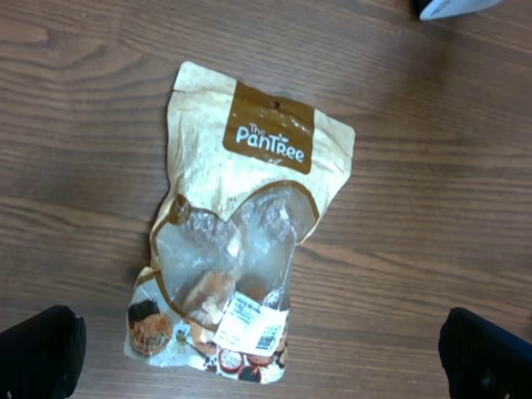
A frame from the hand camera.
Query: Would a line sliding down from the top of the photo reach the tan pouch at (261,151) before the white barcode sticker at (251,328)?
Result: yes
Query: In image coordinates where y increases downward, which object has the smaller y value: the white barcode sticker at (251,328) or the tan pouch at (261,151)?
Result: the tan pouch
